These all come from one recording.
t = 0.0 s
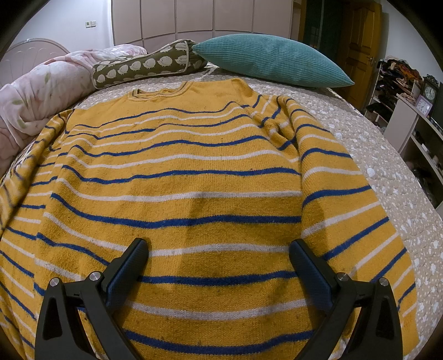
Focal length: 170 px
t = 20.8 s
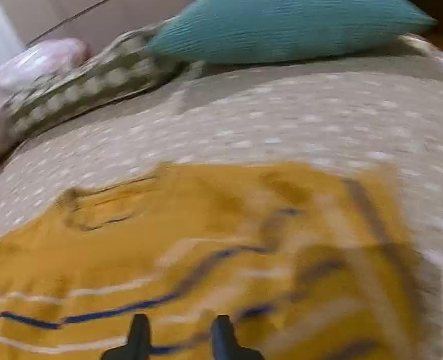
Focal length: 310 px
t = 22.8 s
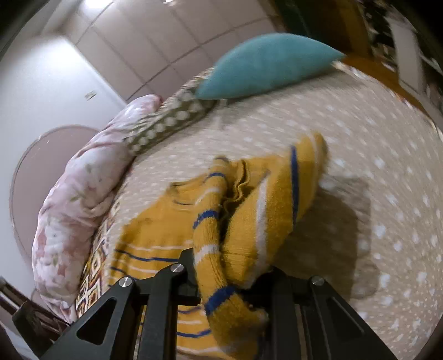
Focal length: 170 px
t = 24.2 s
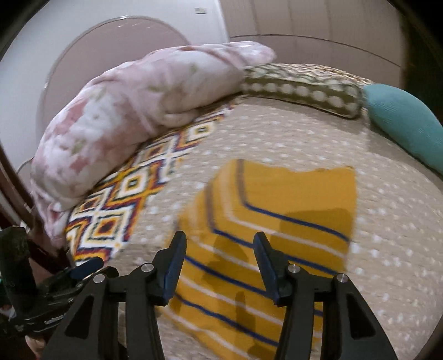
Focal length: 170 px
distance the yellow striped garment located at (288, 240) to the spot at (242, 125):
33 cm
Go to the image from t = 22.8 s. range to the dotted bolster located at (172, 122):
51 cm
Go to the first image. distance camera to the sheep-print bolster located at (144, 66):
36 cm
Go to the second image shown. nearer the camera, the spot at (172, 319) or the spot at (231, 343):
the spot at (231, 343)
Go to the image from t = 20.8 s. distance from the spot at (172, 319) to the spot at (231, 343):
8 cm
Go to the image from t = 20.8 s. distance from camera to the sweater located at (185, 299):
17 cm
